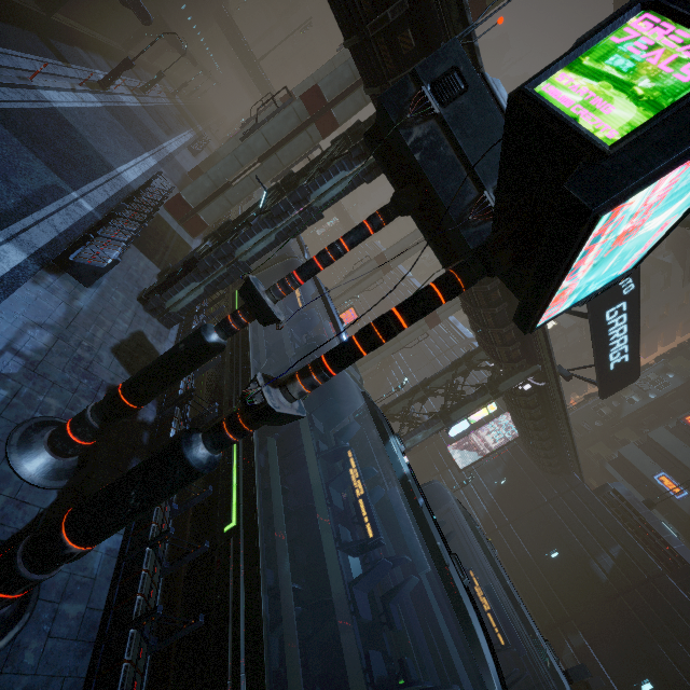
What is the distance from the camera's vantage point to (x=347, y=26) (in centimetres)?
970

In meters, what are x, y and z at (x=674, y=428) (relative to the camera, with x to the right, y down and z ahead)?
(30.79, 7.81, 32.25)

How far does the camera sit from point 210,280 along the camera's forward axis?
37.9 feet

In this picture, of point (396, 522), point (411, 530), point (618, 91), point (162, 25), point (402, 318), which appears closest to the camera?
point (618, 91)

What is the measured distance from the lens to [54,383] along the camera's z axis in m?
7.25

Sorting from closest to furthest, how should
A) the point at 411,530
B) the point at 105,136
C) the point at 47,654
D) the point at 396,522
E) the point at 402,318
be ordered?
the point at 402,318, the point at 47,654, the point at 411,530, the point at 396,522, the point at 105,136

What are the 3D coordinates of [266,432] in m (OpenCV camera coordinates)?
(-2.37, 2.67, 10.48)

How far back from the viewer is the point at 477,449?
30.6m

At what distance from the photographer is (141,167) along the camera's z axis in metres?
19.2

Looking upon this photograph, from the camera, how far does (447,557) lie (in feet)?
19.3

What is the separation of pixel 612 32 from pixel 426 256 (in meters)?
81.3

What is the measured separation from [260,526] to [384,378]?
35281 millimetres

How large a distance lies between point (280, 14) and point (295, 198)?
98.3 m

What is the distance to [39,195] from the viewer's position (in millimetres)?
10297

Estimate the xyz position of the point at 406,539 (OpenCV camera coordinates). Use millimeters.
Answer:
(1372, 4305, 7633)

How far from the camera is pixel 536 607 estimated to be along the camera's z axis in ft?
72.1

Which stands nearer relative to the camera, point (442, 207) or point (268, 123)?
point (442, 207)

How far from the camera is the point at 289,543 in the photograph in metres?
8.73

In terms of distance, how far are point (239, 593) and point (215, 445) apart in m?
4.09

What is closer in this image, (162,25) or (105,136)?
(105,136)

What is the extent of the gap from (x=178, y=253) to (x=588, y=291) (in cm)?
1718

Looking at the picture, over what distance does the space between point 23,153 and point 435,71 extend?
13.0 meters

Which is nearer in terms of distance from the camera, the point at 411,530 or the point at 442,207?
the point at 442,207
